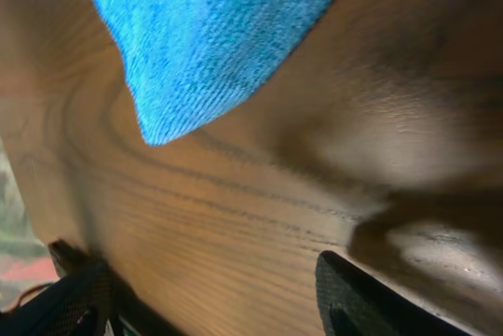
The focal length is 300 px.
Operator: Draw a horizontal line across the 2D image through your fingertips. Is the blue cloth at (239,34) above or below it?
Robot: Above
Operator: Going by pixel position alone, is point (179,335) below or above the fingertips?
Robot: Below
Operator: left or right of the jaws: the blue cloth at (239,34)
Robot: Right
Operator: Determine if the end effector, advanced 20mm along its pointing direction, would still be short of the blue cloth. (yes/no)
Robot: Yes
